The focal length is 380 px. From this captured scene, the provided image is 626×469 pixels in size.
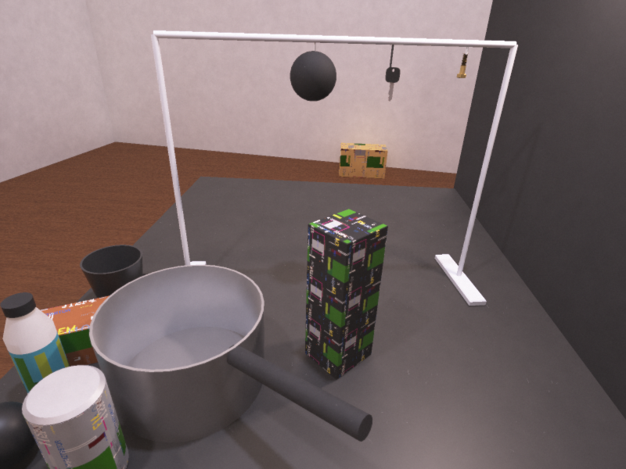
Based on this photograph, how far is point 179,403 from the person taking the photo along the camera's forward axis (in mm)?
408

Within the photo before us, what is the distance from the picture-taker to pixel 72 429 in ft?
1.10

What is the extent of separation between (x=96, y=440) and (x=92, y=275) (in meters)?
0.29

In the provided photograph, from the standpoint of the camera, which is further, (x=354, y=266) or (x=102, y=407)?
(x=354, y=266)

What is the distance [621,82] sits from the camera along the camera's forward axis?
518mm

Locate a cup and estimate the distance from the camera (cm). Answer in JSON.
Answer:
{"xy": [111, 263], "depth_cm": 66.2}

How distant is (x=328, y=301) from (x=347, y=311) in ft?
0.09

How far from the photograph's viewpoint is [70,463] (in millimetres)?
350

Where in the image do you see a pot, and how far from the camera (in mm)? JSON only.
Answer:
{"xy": [190, 334], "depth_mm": 588}

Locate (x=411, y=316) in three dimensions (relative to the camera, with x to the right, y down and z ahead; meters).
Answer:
(0.165, 0.137, 0.646)

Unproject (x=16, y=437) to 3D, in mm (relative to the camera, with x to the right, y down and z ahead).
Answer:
(-299, 205, 388)

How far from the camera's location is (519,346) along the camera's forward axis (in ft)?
1.93

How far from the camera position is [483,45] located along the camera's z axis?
1.800 feet

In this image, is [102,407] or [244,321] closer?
[102,407]

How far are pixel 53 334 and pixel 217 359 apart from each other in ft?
0.72

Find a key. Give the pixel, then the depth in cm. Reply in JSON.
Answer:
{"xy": [392, 79], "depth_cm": 55.9}

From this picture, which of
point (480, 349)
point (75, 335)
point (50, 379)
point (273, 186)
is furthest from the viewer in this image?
point (273, 186)

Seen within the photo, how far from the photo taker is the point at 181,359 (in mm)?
542

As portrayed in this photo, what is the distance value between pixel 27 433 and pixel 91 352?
13.7 cm

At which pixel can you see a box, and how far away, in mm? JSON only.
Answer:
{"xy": [343, 289], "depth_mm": 453}

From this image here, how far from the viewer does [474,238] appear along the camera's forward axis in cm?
90.6
